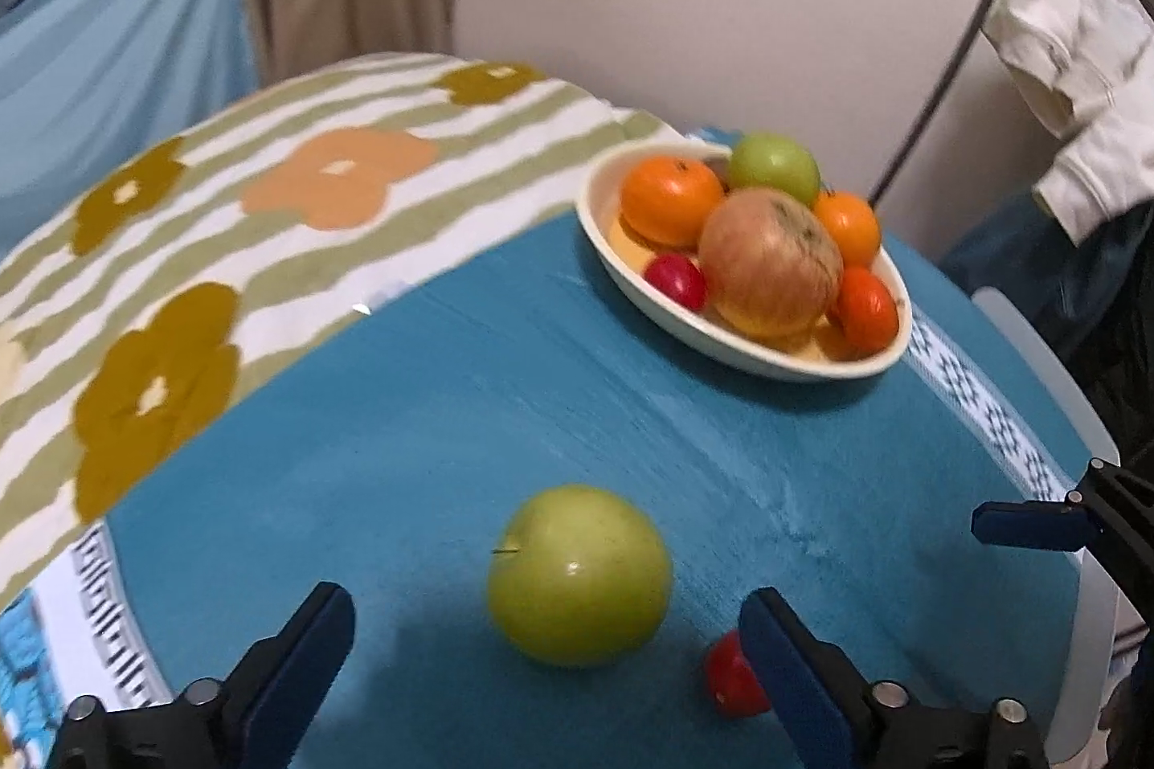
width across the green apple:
2 inches
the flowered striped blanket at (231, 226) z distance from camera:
20 inches
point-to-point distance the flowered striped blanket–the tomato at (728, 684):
28 inches
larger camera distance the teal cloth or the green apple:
The teal cloth
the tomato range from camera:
5 inches
